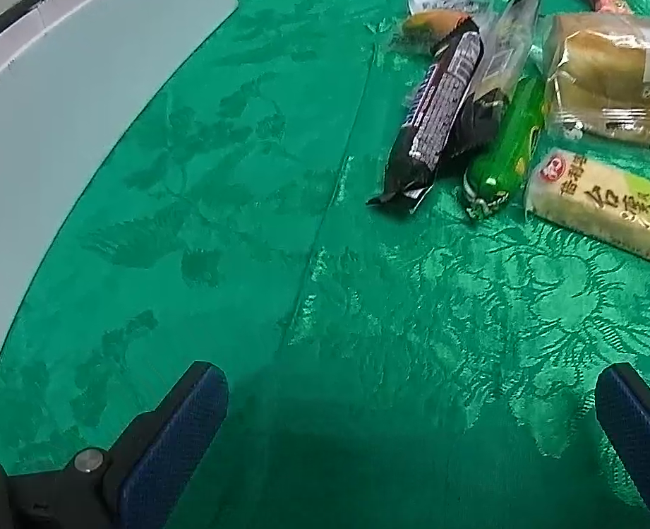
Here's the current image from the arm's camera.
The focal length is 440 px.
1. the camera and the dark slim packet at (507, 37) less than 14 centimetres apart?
No.
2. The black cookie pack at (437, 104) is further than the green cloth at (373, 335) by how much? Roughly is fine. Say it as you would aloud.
Three centimetres.
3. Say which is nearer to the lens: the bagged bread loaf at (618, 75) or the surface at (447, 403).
The surface at (447, 403).
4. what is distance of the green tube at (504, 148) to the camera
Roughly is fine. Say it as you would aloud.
Sixteen centimetres.
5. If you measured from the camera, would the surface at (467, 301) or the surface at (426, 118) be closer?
The surface at (467, 301).
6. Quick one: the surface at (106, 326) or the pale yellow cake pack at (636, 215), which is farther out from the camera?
The surface at (106, 326).
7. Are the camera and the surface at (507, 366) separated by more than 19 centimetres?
No.
